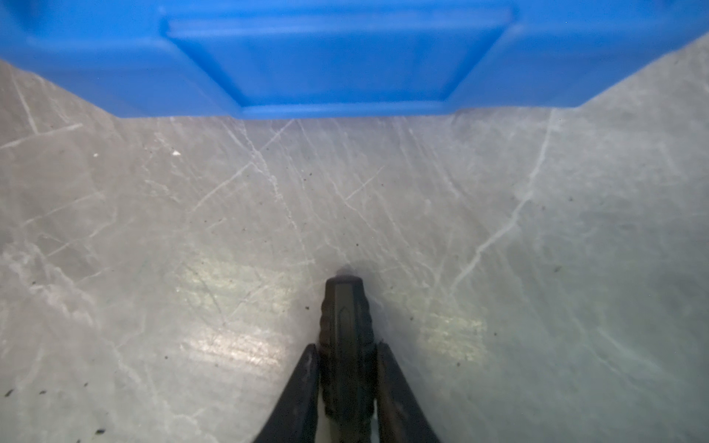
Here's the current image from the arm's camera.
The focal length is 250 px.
Estimate the distance from the camera to the blue bin at x=346, y=58. No need to be exact.
Answer: 6 cm
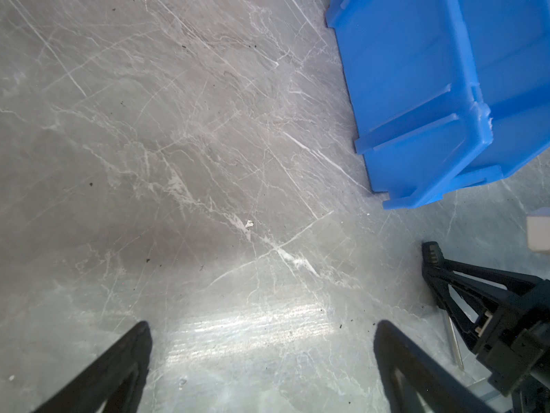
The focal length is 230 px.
Estimate the distance from the camera to pixel x=479, y=392. No need to be exact.
Answer: 29 cm
